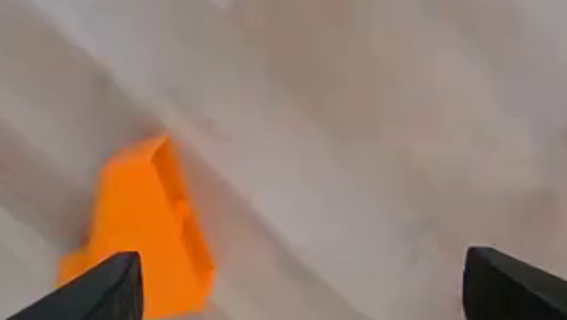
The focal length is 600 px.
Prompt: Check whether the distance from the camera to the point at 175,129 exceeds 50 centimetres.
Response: No.

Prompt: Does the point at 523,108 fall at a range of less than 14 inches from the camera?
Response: Yes.

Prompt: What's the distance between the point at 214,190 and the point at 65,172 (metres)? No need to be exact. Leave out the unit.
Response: 0.06

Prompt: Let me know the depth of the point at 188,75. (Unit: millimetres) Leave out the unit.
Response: 233

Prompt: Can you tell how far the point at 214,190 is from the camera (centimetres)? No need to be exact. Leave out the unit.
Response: 25

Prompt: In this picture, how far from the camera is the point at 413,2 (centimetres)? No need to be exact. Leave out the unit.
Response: 22

